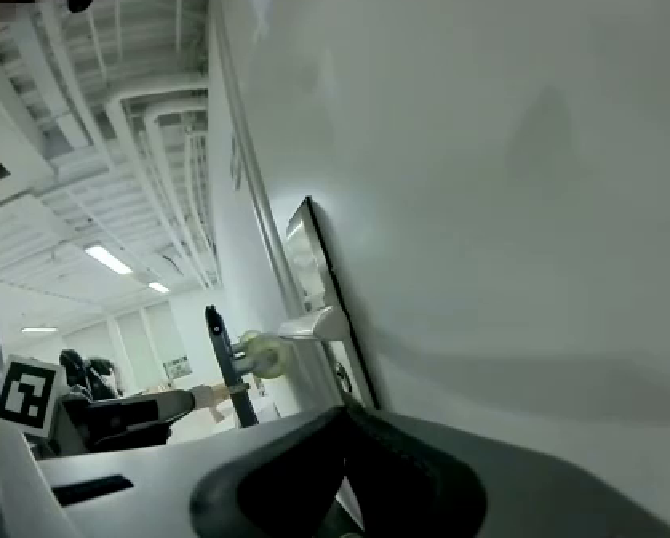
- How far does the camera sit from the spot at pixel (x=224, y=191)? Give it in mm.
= 938
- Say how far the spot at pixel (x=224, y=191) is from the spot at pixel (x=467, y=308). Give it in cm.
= 103.1
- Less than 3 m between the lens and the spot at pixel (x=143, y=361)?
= no
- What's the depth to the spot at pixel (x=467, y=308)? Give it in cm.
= 11.9
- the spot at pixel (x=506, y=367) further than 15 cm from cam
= no
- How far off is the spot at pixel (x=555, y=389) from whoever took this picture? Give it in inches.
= 3.1
